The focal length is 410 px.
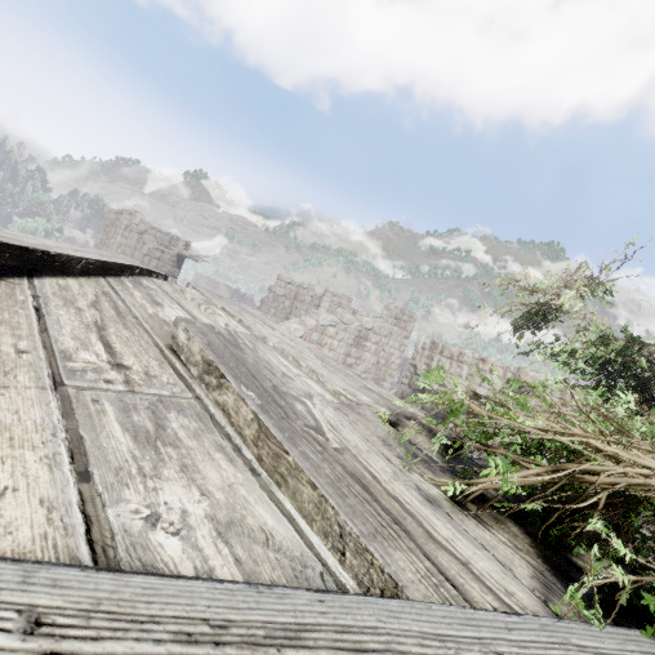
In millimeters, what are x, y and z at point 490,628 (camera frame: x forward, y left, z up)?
(1029, -394, -730)

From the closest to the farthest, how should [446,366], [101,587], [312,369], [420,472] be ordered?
[101,587] → [420,472] → [312,369] → [446,366]

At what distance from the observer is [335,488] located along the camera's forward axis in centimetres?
140

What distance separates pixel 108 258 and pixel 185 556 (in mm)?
3520

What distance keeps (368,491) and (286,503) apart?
287mm

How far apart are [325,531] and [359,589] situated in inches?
7.4

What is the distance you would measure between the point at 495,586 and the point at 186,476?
1021 millimetres

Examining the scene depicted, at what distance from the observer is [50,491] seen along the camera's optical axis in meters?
1.06

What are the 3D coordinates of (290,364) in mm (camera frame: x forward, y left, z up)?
(3315, 297, -296)

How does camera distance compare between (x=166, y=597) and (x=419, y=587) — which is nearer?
(x=166, y=597)

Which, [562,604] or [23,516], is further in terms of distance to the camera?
[562,604]

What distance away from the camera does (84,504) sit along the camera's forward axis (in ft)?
3.50

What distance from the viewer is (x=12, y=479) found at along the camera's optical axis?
41.3 inches

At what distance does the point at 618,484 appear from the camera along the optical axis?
1627mm

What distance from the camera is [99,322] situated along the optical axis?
2443mm

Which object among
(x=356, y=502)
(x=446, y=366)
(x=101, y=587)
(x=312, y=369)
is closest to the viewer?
(x=101, y=587)

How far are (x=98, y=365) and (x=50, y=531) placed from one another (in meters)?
1.06

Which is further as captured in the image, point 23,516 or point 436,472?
point 436,472

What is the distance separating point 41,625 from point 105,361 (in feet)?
4.86

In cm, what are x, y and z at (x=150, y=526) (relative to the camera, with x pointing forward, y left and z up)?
(109, 46, -52)

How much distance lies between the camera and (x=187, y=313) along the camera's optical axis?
11.7 ft

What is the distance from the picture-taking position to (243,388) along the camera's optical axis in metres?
1.86

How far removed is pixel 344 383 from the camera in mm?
3164
